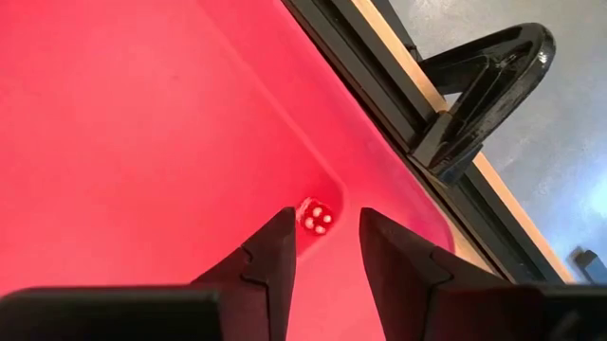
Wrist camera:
1. how wide would u say the small red die is
Use inches. Format: JSON
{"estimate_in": 0.7}
2. What's the z-distance of the small red die from the camera? Use inches. Format: JSON
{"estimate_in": 5.9}
